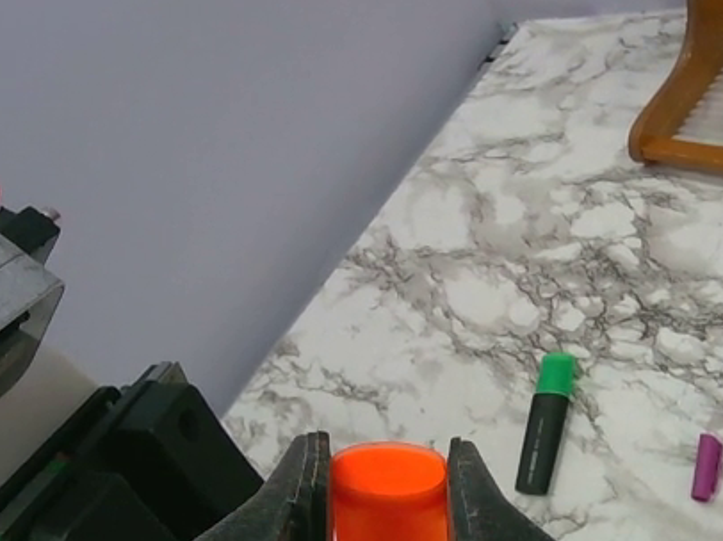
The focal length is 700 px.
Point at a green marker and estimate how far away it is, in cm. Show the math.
Position in the image: (560, 367)
Endpoints: (529, 494), (561, 354)
Size in pixels = √((561 − 529)² + (494 − 354)²) = 144 px
Real size ≈ 10.7 cm
Depth = focal length × real size ÷ size in pixels = 700 × 10.7 ÷ 144 = 52.0 cm
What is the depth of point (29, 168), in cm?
57.4
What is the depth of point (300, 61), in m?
0.706
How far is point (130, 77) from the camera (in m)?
0.605
